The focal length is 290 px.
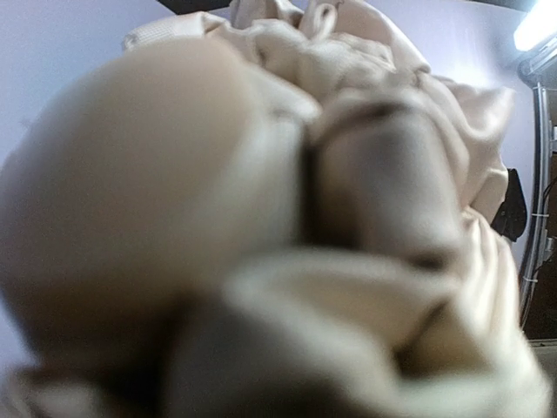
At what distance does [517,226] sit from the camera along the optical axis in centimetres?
41.8

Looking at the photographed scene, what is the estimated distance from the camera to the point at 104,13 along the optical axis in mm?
483
